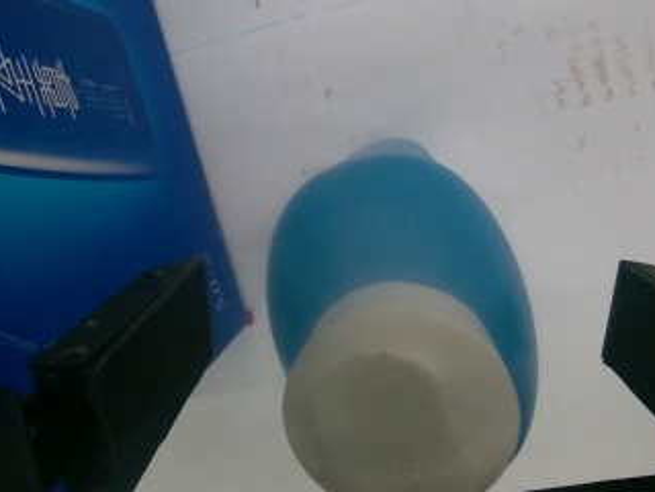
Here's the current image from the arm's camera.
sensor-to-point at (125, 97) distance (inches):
8
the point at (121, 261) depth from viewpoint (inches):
7
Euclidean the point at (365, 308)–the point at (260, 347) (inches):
9
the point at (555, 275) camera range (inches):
9
